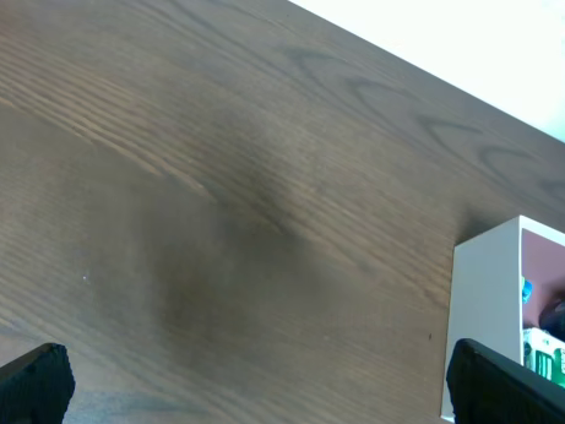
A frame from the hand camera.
### I need the approach-axis distance from the fingertips to the green Dettol soap packet.
about 228 mm

### distance left right from fingers to the green Dettol soap packet?
right: 300 mm

